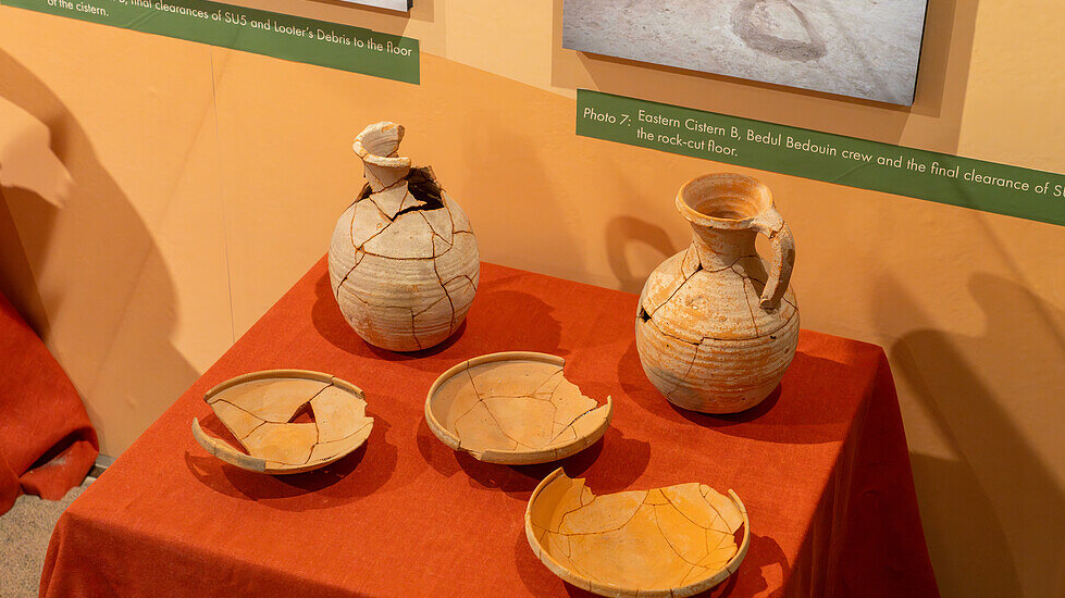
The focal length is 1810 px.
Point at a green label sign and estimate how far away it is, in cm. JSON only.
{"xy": [849, 161], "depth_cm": 170.1}
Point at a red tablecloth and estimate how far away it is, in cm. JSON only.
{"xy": [461, 562], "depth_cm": 145.7}
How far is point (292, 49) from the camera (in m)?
1.888
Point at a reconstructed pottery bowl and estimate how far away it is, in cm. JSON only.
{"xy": [636, 538], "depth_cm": 149.4}
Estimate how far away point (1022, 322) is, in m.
1.718
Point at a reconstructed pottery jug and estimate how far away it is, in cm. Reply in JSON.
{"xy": [721, 300], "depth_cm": 153.9}
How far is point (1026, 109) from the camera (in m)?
1.612
